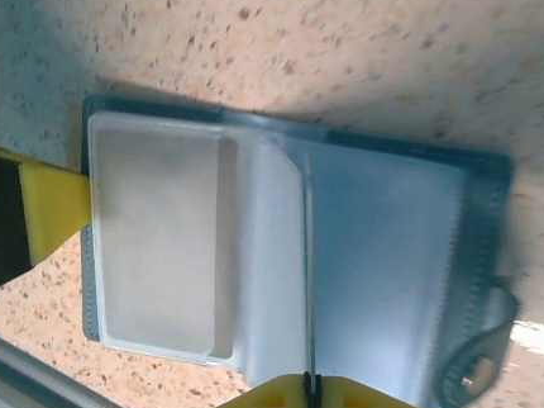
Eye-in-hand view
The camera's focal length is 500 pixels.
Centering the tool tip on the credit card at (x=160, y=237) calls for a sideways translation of 0.059 m to the left.
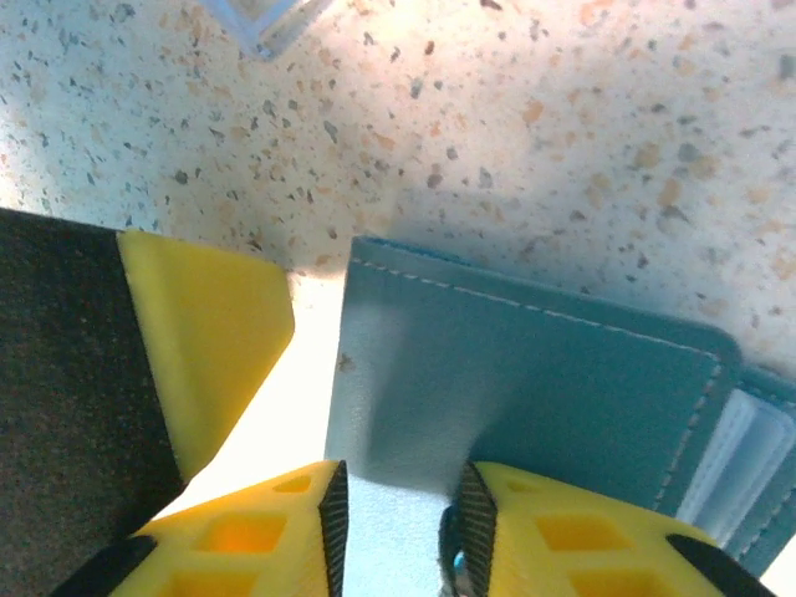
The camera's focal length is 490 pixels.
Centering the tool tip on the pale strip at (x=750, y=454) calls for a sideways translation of 0.061 m to the right.
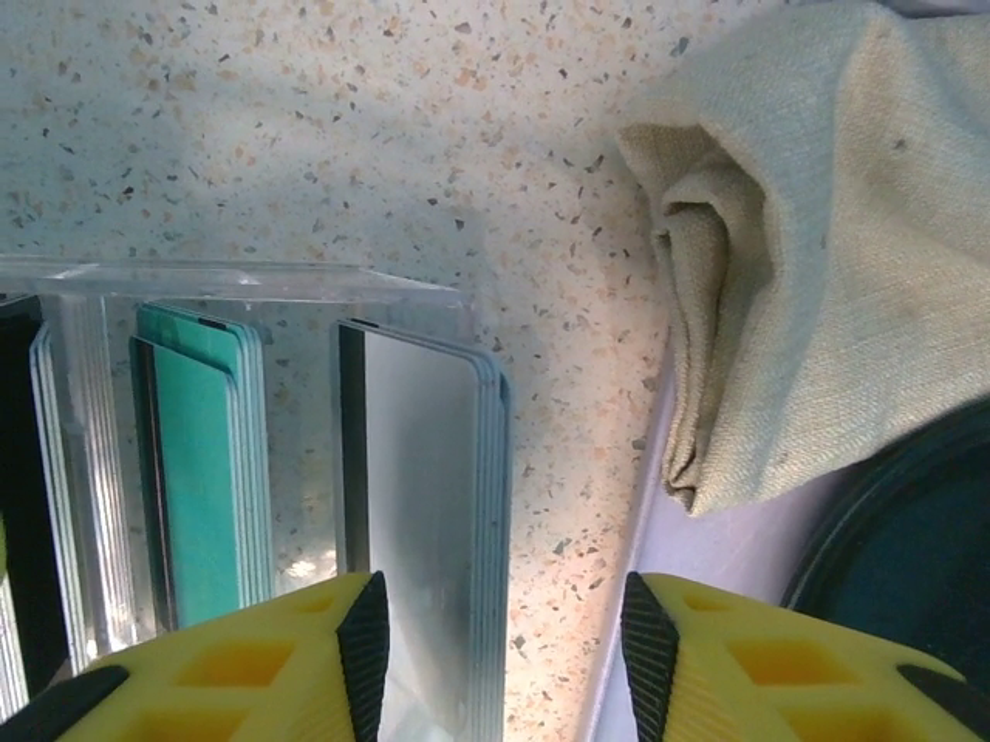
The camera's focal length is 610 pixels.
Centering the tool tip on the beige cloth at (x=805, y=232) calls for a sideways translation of 0.052 m to the right.
